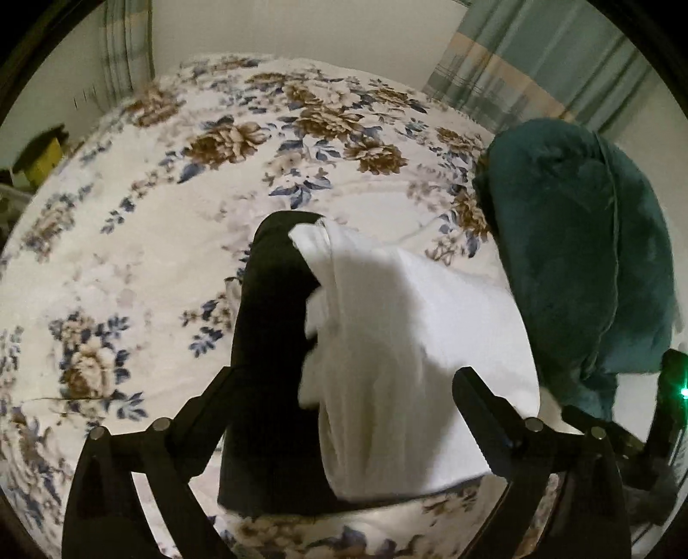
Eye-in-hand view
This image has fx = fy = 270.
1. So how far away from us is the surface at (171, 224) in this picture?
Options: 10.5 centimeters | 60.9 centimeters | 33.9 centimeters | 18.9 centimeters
33.9 centimeters
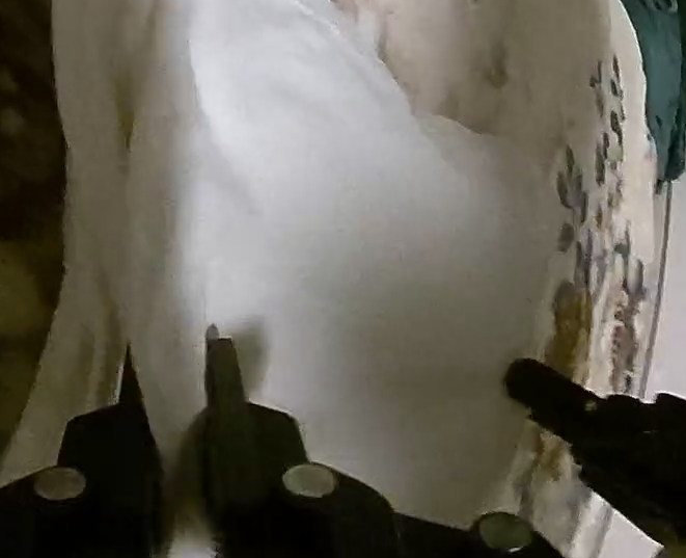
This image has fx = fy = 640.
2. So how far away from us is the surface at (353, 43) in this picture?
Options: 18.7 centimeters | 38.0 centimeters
18.7 centimeters
